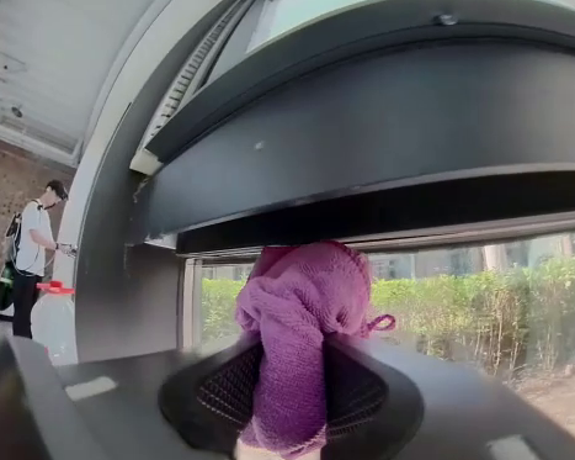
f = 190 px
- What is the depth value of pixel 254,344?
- ~0.079 m
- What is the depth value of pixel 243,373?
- ~0.069 m
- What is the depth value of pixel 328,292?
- ~0.086 m
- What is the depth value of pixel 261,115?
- ~0.092 m
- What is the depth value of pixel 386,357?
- ~0.058 m
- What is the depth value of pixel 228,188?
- ~0.092 m
